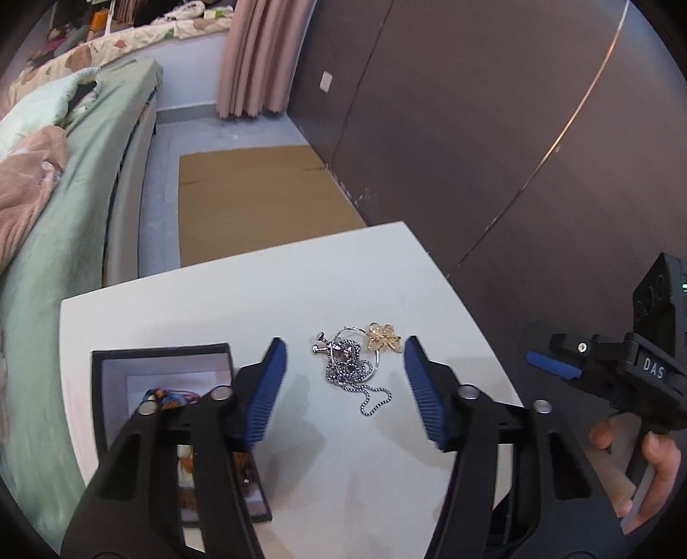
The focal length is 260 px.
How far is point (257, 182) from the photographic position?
3.327 ft

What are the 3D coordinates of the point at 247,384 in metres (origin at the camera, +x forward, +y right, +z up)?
(0.081, -0.033, -0.037)

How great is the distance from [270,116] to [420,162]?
118.7 cm

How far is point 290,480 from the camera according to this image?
0.16 meters

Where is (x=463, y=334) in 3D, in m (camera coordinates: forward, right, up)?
(0.281, 0.140, -0.068)

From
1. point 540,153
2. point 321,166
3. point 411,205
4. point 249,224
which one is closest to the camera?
point 540,153

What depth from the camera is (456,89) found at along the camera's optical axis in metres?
0.55

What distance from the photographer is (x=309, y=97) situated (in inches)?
46.94

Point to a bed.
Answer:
(65, 236)

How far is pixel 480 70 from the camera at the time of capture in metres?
0.46

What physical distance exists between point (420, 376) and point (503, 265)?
0.62m

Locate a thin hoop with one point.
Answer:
[377,360]

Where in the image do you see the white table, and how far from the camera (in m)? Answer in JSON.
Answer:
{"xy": [258, 301], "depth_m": 0.238}

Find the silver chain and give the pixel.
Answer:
[357,378]

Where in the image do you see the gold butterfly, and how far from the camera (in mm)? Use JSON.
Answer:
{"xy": [384, 337], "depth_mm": 249}

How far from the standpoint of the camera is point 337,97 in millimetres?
994

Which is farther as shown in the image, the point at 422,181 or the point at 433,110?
the point at 422,181

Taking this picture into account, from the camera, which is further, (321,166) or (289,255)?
(321,166)

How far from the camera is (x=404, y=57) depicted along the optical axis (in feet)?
2.09

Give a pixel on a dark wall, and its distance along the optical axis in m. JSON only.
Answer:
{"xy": [472, 129], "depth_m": 0.552}

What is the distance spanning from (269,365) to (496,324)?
69.8 cm

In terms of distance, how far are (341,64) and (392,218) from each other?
0.77 meters

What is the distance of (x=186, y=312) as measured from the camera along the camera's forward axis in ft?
0.68
